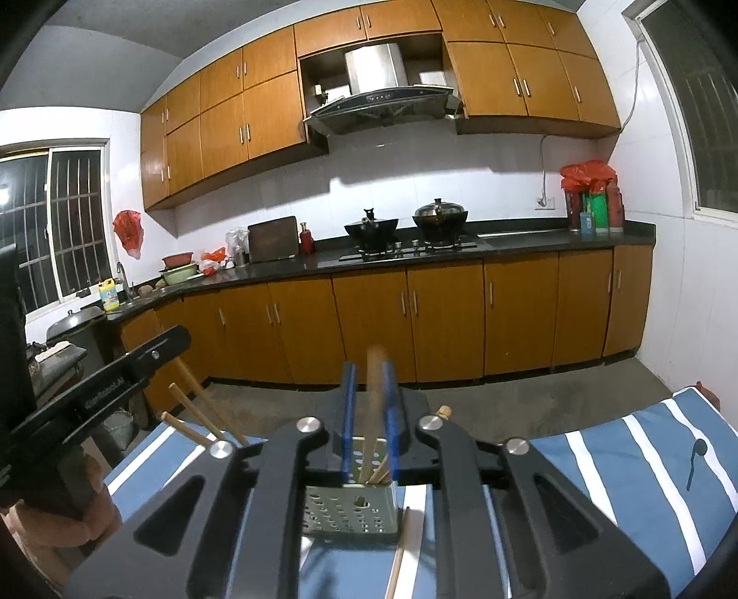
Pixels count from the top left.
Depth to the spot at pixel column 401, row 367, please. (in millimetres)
The depth is 1492 mm.
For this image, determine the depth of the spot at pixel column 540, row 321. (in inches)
It's 49.9 in away.
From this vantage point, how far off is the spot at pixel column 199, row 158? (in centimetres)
Close to 153.1 cm.
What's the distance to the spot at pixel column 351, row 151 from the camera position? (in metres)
The spot at pixel column 351, row 151 sits about 1.714 m away.
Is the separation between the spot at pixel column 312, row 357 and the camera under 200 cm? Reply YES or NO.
YES
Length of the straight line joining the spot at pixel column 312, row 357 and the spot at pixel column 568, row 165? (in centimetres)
Estimated: 210.6 cm.
